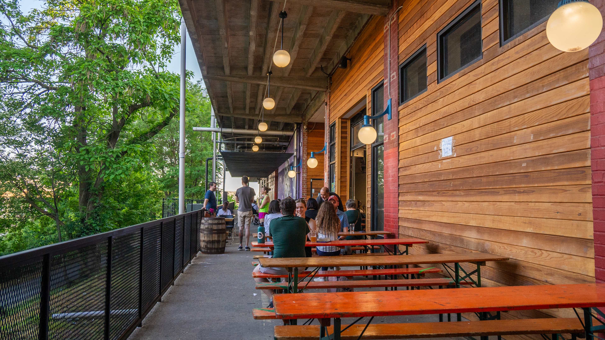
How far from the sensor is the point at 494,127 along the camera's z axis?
392 centimetres

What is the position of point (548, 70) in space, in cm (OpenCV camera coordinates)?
(208, -84, 319)

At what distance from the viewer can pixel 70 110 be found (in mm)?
14516

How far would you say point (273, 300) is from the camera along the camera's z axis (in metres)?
2.31

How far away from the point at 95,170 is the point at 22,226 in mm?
3290

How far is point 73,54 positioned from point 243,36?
973cm

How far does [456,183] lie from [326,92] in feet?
24.3

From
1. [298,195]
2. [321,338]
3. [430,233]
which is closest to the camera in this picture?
[321,338]

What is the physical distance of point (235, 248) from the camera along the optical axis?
10.4 meters

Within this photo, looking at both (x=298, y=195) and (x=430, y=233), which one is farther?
(x=298, y=195)

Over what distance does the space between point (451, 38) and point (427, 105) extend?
0.94m

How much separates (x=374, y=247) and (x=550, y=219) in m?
4.64

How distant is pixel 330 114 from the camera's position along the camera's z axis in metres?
11.2

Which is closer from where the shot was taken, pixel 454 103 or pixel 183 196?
pixel 454 103

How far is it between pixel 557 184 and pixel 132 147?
14.9m

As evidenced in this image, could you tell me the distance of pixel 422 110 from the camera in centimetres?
558

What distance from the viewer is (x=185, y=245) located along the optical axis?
7234 mm

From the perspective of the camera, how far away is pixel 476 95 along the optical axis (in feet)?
13.9

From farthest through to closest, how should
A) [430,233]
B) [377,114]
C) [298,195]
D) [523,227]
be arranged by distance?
[298,195] → [377,114] → [430,233] → [523,227]

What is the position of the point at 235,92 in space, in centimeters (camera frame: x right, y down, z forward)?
(-249, -290, 1405)

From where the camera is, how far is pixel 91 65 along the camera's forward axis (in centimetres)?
1367

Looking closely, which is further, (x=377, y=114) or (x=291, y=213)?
(x=377, y=114)

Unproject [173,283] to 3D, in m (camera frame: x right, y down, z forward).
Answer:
(-2.01, 1.78, 5.90)
